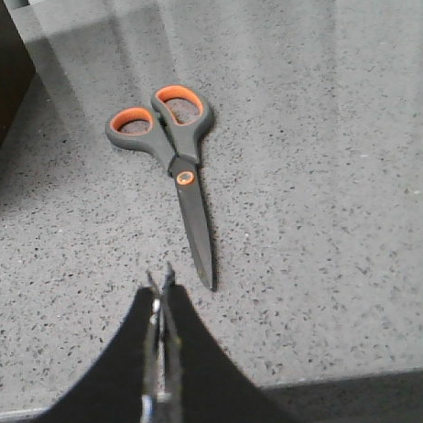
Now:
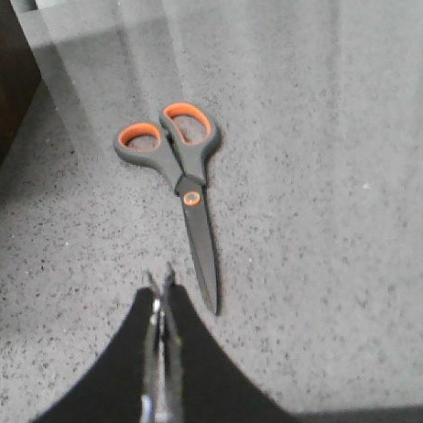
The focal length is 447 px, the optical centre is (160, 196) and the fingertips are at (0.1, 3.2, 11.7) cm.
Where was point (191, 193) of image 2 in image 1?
[184, 173]
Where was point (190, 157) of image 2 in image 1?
[183, 138]
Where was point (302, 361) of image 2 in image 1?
[303, 331]
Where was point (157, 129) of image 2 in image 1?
[149, 113]
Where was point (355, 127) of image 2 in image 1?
[352, 99]
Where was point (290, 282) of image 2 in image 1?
[288, 254]
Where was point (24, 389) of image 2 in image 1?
[18, 376]
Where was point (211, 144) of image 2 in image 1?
[203, 124]
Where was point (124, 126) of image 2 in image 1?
[117, 112]
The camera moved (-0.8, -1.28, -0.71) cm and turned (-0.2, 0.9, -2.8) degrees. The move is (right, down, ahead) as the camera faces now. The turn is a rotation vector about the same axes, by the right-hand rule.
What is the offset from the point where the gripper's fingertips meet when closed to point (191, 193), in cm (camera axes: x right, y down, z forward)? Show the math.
Match in image 1: (184, 173)
Lens distortion: small
Corrected for the turn = (184, 173) rotated by (0.2, -0.9, 2.8) degrees = (178, 172)
Shift in y = 172 - 193 = -21 px
Pixels from centre = 172 - 196 = -24 px
Depth = (focal length * move down - pixels from centre * move ahead) / shift = (447 * (-1.28) - (-24) * (-0.71)) / (-21) = (-572.16 - 17.04) / (-21) = -589.2 / (-21) = 28.1 cm
Right of the camera = (x - centre x) * depth / focal length = (191 - 160) * 28.1 / 447 = 1.9 cm
Down from the camera = (y - centre y) * depth / focal length = (193 - 196) * 28.1 / 447 = -0.2 cm
Offset = (right, down, depth) - fingertips = (1.9, -0.2, 28.1) - (0.1, 3.2, 11.7) = (1.8, -3.4, 16.4) cm
Between the fingers? no
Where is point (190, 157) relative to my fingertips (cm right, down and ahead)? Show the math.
Match in image 1: (183, 138)
Lens distortion: small
Corrected for the turn = (183, 138) rotated by (0.2, -0.9, 2.8) degrees = (179, 137)
Shift in y = 137 - 157 = -20 px
Pixels from centre = 137 - 196 = -59 px
Depth = (focal length * move down - pixels from centre * move ahead) / shift = (447 * (-1.28) - (-59) * (-0.71)) / (-20) = (-572.16 - 41.89) / (-20) = -614.05 / (-20) = 30.7 cm
Right of the camera = (x - centre x) * depth / focal length = (190 - 160) * 30.7 / 447 = 2.1 cm
Down from the camera = (y - centre y) * depth / focal length = (157 - 196) * 30.7 / 447 = -2.7 cm
Offset = (right, down, depth) - fingertips = (2.1, -2.7, 30.7) - (0.1, 3.2, 11.7) = (2.0, -5.9, 19.0) cm
Between the fingers? no
